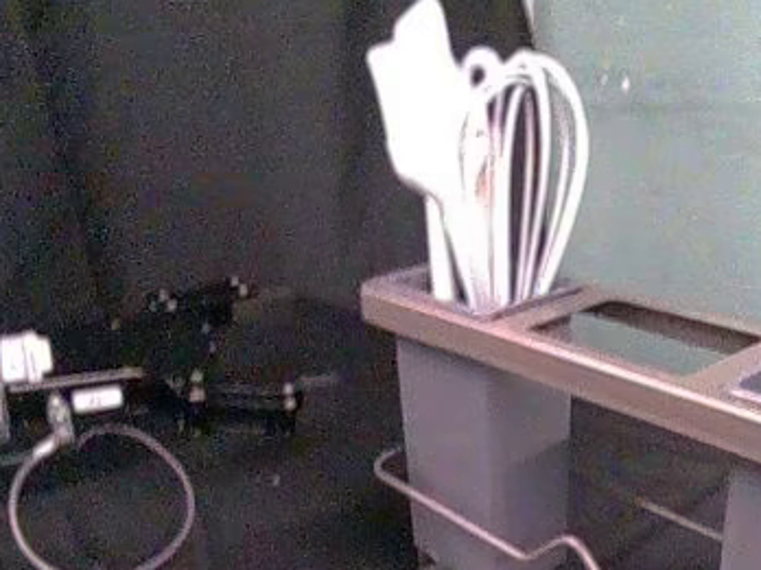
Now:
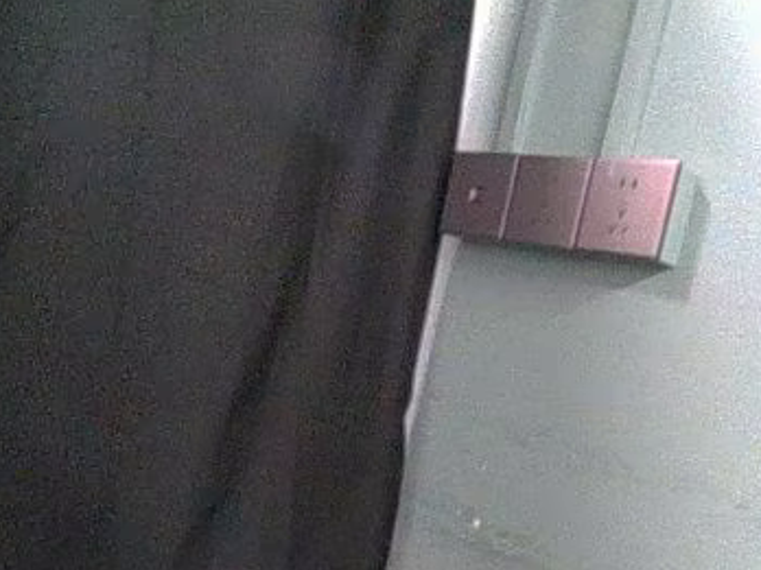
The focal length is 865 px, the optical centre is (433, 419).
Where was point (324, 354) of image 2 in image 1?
out of view
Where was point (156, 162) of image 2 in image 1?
out of view
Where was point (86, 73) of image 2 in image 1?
out of view
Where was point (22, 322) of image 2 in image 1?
out of view
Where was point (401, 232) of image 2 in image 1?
out of view
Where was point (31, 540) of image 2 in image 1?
[204, 210]
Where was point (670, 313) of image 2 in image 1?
out of view
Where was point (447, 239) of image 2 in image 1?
out of view
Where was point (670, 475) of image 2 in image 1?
out of view
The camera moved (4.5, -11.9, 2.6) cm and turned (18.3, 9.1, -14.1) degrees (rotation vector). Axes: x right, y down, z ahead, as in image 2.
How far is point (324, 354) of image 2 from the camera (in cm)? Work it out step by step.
Match in image 1: out of view, so can't triangulate
Depth by eye: about 91.1 cm
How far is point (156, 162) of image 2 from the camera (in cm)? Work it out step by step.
Match in image 1: out of view, so can't triangulate
Depth by eye: about 78.9 cm
